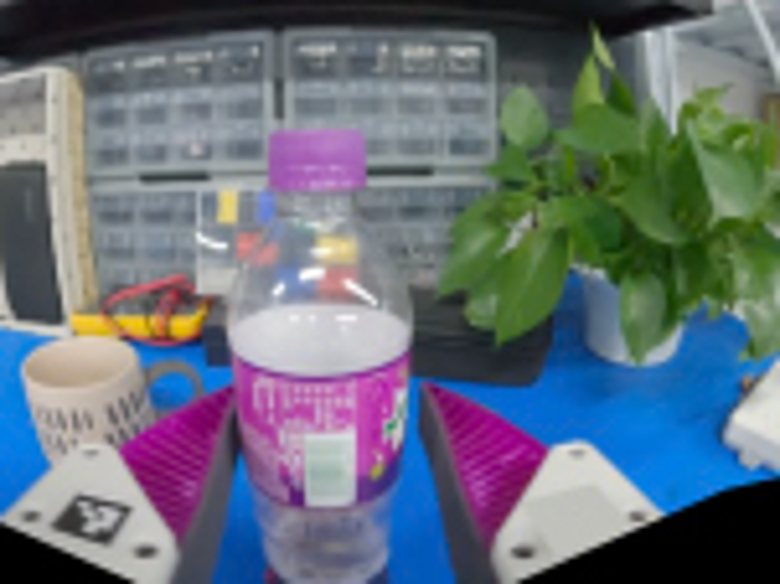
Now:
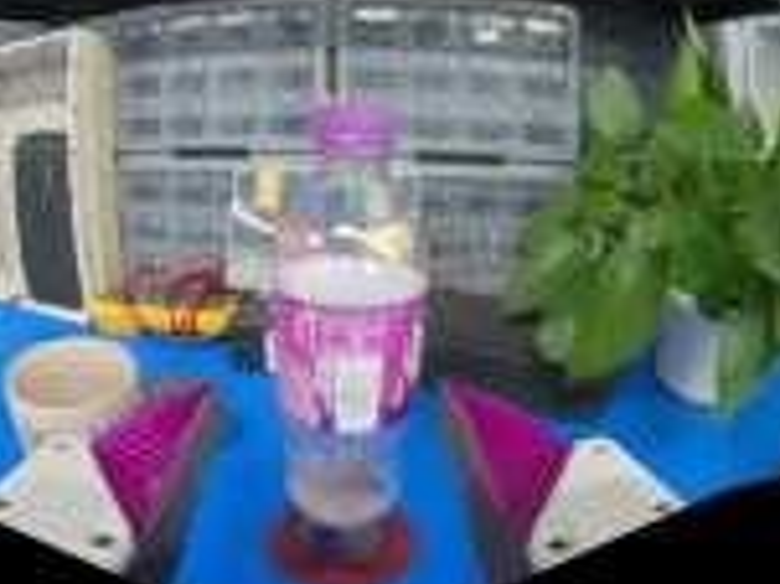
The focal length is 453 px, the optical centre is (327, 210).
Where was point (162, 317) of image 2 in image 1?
[140, 325]
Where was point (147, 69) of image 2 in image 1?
[114, 103]
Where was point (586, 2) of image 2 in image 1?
[504, 25]
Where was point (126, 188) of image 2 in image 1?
[97, 212]
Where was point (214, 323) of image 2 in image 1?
[187, 327]
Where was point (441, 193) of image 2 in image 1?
[379, 203]
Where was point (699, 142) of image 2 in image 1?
[597, 141]
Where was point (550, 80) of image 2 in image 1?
[470, 98]
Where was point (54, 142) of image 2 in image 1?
[33, 171]
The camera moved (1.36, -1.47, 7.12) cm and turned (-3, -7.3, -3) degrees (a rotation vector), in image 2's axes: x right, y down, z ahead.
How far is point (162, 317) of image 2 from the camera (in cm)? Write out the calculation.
In image 1: (140, 325)
Lens distortion: too large to triangulate
Depth ~ 45.4 cm
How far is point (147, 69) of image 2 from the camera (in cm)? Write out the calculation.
In image 1: (114, 103)
Lens distortion: too large to triangulate
Depth ~ 50.3 cm
